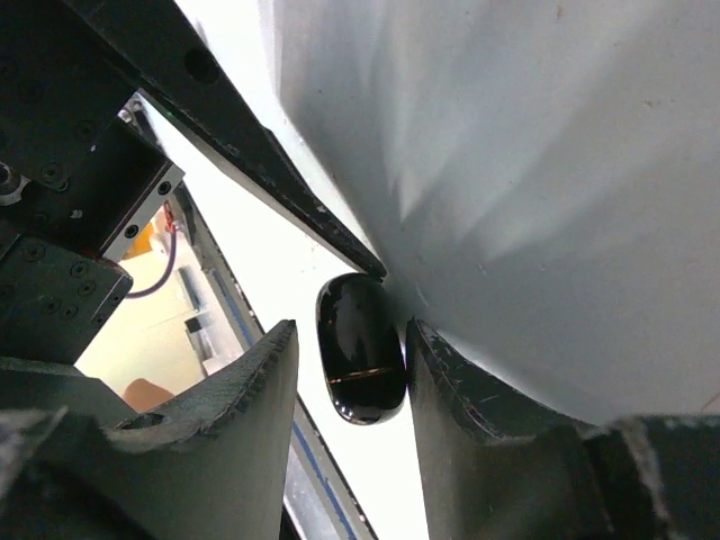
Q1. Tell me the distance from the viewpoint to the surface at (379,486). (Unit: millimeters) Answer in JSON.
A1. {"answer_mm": 276}

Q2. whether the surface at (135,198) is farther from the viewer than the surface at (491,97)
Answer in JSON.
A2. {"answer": true}

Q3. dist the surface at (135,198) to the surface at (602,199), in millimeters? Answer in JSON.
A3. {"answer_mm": 156}

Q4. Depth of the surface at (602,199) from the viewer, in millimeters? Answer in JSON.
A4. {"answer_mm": 82}

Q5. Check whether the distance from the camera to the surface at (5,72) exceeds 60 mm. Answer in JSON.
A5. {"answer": true}

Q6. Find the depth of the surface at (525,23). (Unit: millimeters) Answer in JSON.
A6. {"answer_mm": 82}

